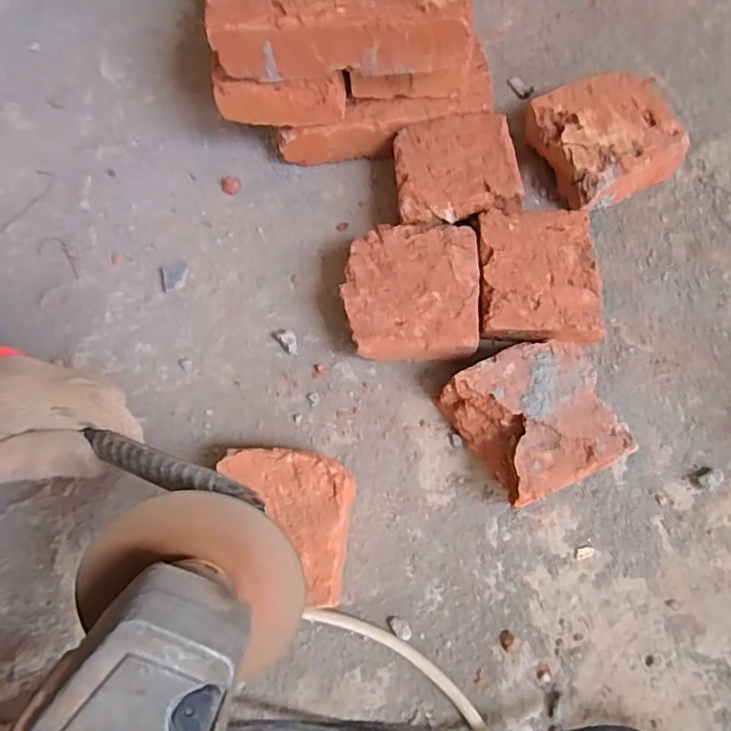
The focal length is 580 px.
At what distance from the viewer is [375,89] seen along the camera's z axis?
48.7 centimetres

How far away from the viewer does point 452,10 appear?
39.0cm

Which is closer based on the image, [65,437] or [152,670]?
[152,670]

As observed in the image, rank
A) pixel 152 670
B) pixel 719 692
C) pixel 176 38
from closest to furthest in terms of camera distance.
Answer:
pixel 152 670
pixel 719 692
pixel 176 38

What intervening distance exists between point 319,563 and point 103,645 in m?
0.205

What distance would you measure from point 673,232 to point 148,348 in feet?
1.508

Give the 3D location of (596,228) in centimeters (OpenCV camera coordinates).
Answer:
(20.3, -12.1, 49.5)

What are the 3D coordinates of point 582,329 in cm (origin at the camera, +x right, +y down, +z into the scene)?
(16.3, -2.7, 42.7)

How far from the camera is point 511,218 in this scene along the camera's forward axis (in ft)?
1.473

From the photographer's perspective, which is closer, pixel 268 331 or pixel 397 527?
pixel 397 527

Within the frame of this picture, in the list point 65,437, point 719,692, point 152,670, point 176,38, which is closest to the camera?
point 152,670

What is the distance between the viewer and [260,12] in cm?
40.8

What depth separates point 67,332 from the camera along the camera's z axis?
515 millimetres

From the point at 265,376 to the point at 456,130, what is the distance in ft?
0.854

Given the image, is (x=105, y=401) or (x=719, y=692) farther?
(x=719, y=692)

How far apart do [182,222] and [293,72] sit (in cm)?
17.9

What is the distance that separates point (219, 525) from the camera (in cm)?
25.1

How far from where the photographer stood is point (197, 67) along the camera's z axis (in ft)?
1.922

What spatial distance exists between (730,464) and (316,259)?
37.4cm

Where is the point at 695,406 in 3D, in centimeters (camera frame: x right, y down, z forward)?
(26.1, 3.3, 44.3)

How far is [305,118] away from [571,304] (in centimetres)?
26.8

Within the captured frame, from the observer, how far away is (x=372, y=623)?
0.419m

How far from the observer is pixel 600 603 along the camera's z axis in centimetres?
41.3
